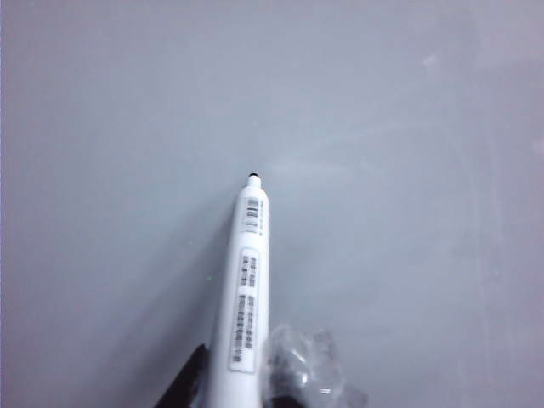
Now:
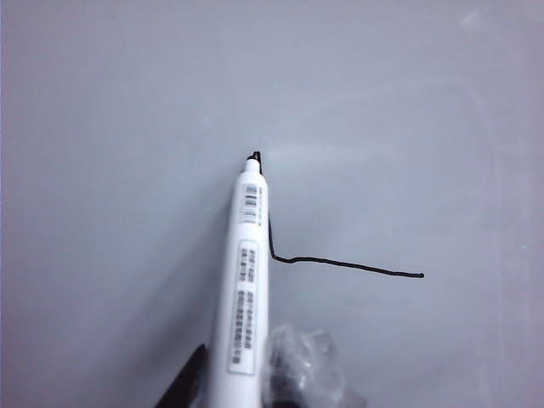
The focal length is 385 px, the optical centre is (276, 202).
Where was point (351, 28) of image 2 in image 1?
[342, 81]
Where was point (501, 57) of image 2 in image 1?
[471, 105]
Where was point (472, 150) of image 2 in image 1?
[450, 184]
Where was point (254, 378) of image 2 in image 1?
moved
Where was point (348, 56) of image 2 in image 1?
[340, 104]
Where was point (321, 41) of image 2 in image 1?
[316, 91]
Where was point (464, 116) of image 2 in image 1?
[442, 155]
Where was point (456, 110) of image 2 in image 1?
[435, 150]
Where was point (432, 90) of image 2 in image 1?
[413, 133]
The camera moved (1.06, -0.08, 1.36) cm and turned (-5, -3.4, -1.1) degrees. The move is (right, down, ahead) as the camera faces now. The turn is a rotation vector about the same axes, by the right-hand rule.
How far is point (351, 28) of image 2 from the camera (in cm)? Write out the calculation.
In image 1: (342, 81)
Lens distortion: small
Without the rotation = (342, 81) rotated by (5, 3.4, 1.1) degrees = (371, 43)
Parallax in x = 371 − 351 = 20 px
Pixels from centre = 371 − 276 = 95 px
Depth = (focal length × move right − pixels from centre × move ahead) ÷ parallax = (385 × 1.06 − 95 × 1.36) ÷ 20 = (408.1 − 129.2) ÷ 20 = 278.9 ÷ 20 = 13.9 cm
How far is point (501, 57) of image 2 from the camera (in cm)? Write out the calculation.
In image 1: (471, 105)
Lens distortion: small
Without the rotation = (471, 105) rotated by (5, 3.4, 1.1) degrees = (509, 69)
Parallax in y = 69 − 57 = 12 px
Pixels from centre = 69 − 202 = -133 px
Depth = (focal length × move down − pixels from centre × move ahead) ÷ parallax = (385 × (-0.08) − (-133) × 1.36) ÷ 12 = (-30.8 − (-180.88)) ÷ 12 = 150.08 ÷ 12 = 12.5 cm
